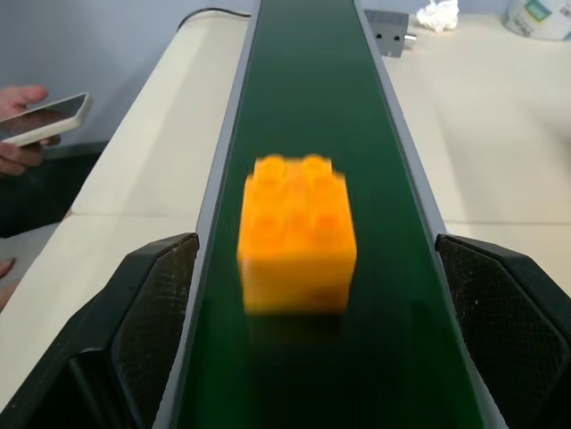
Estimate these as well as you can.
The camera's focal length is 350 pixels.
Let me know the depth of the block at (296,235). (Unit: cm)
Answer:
It's 9.2 centimeters away.
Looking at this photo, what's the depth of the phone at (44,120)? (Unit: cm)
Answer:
The depth is 41.3 centimeters.
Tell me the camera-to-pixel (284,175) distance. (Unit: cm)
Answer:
10.9 centimeters, roughly.
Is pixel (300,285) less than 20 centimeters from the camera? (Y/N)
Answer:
Y
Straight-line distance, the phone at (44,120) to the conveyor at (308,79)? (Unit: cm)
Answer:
36.9 centimeters or so.
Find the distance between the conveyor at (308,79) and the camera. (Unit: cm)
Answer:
Looks like 20.0 centimeters.
